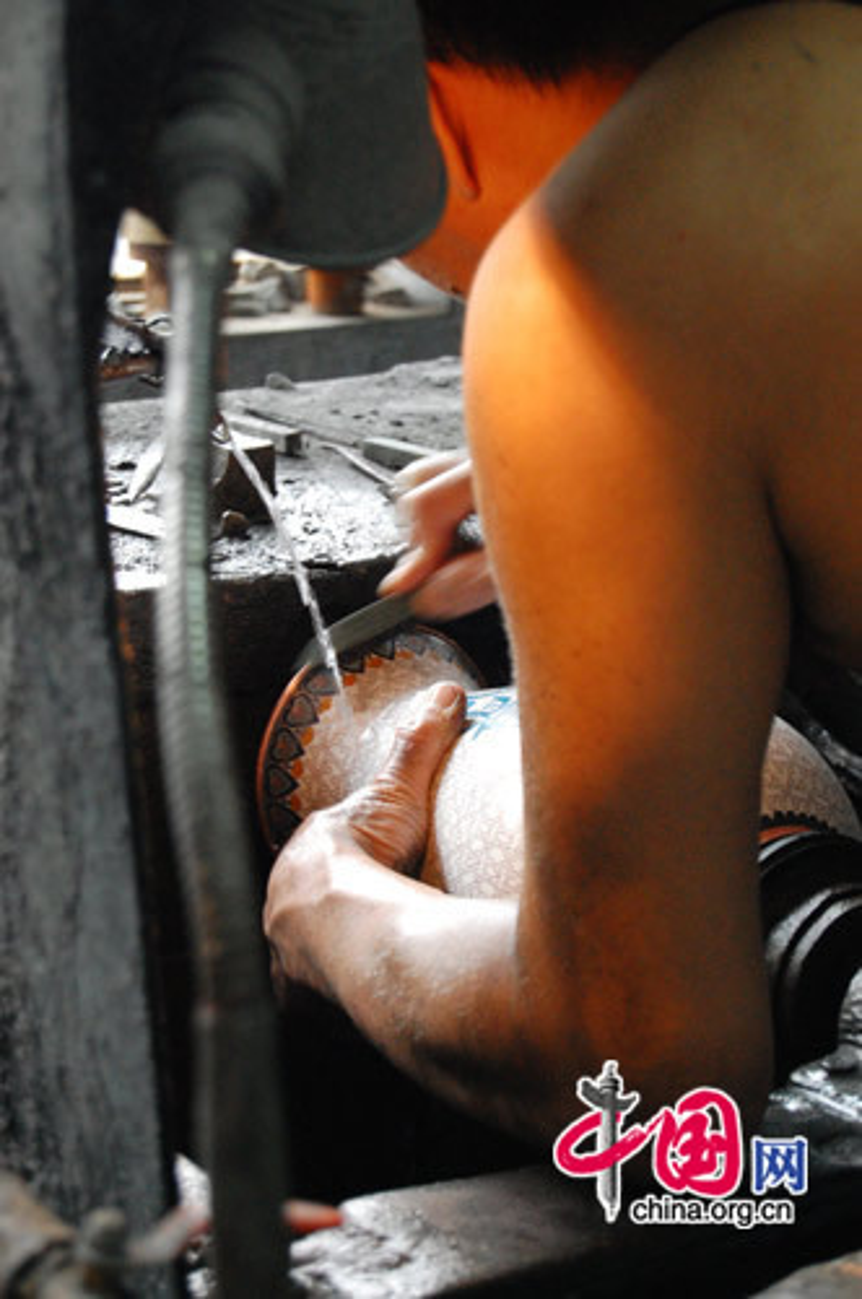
<question>Tell me how far into the scene the black hose at (214, 822) sits, measured from the camera. Roughly is fine. Tell me briefly.</question>
<answer>Estimated at 0.84 metres.</answer>
<question>Tell me how far into the scene the point at (502, 326) sits, measured from the camera. Roughly is fine. Tell me briefly.</question>
<answer>Around 1.07 metres.</answer>
<question>What depth does the camera see the point at (125, 1063) at? Roughly is fine. Answer in a sentence.</question>
<answer>The point at (125, 1063) sits about 0.97 metres away.</answer>
<question>Kindly provide the distance between the point at (76, 832) and the black hose at (214, 822). Roughly is fine. Tell me briefly.</question>
<answer>About 0.14 metres apart.</answer>
<question>Kindly provide the distance between the point at (743, 271) and the point at (125, 1063). Roughly is fine. Tell me briefly.</question>
<answer>Straight line: 0.46 metres.</answer>
<question>How far into the scene is the point at (743, 271), counting from the camera? Roughly is fine. Answer in a sentence.</question>
<answer>It's 1.04 metres away.</answer>
<question>From where this photo was taken, how far away is the point at (76, 832)? Roughly is fine. Tell me briefly.</question>
<answer>Somewhere near 0.95 metres.</answer>
